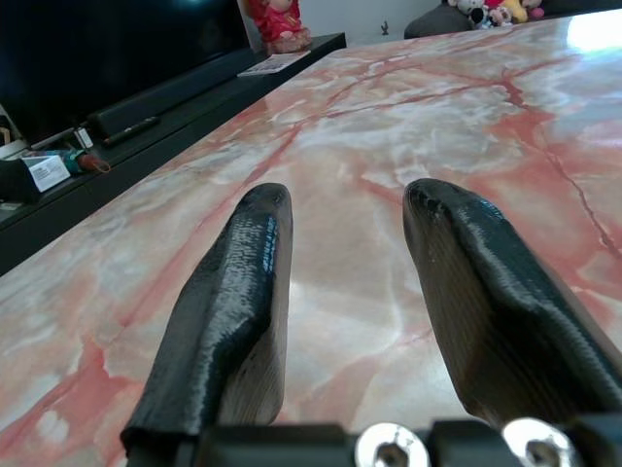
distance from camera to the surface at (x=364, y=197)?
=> Around 0.286 m
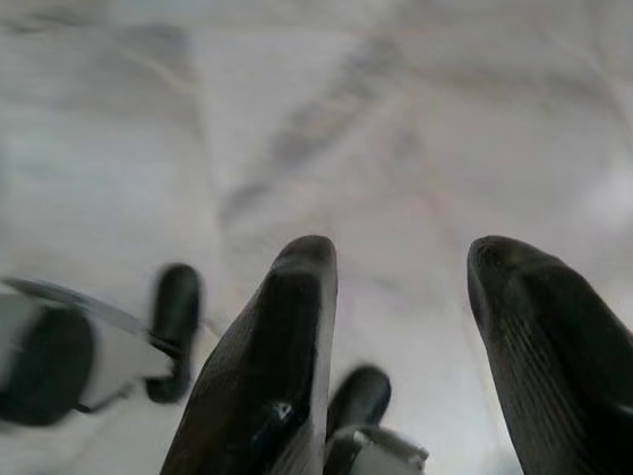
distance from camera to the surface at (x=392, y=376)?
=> Around 0.693 m
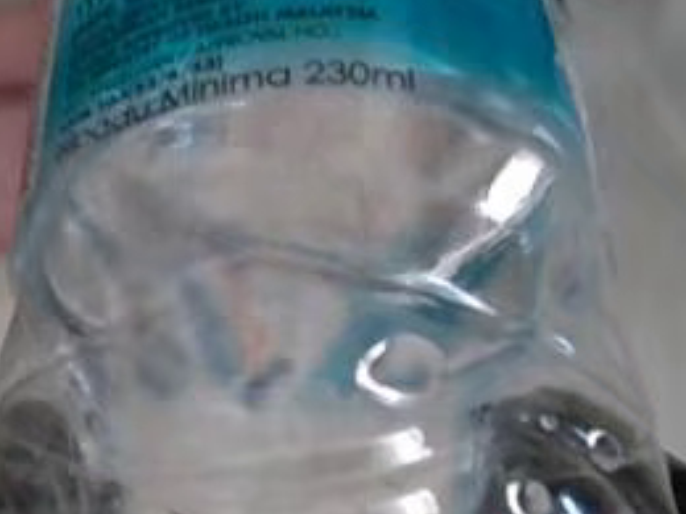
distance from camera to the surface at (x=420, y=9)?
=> Around 0.081 m
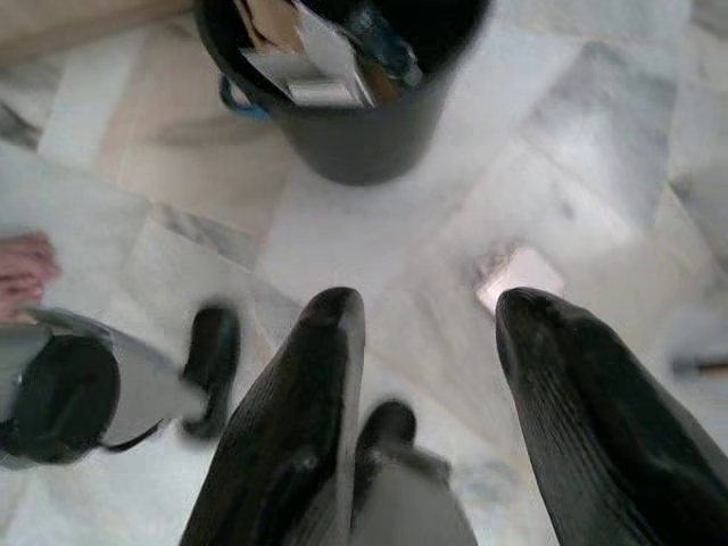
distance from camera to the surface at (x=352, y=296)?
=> Around 0.090 m
